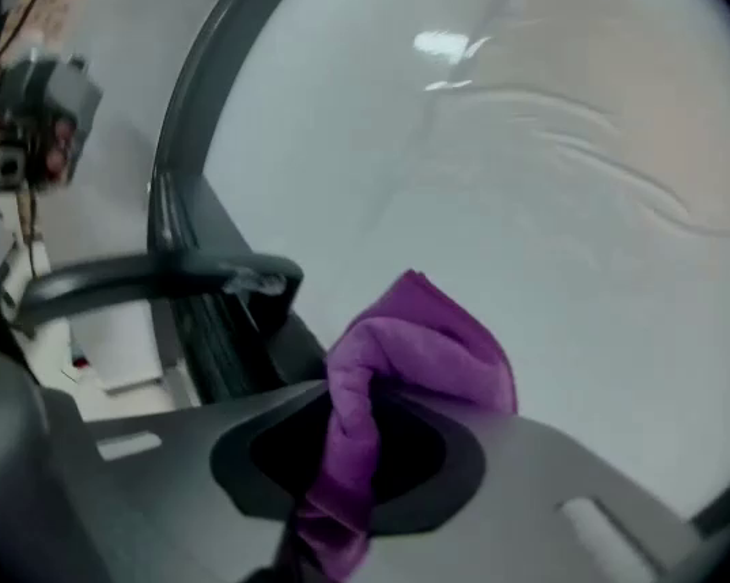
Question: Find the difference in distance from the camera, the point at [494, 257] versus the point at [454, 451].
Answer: 2.2 inches

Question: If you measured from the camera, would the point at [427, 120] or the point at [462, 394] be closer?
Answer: The point at [462, 394]

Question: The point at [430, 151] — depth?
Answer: 4.2 inches

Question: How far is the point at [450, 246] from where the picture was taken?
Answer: 4.4 inches

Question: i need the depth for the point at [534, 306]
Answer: 3.7 inches

